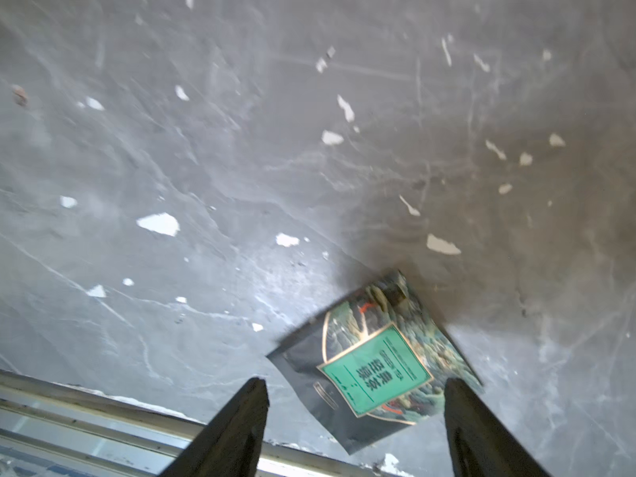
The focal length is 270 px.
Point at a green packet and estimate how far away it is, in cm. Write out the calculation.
Location: (367, 363)
Edge pixels: (330, 309), (414, 424)
Size in pixels = sqrt((414 - 330)^2 + (424 - 309)^2) = 142 px
True size ≈ 7.9 cm
Depth = focal length * true size / size in pixels = 270 * 7.9 / 142 = 15.0 cm
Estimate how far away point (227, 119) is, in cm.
13.6
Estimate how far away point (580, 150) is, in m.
0.112
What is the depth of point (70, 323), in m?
0.187
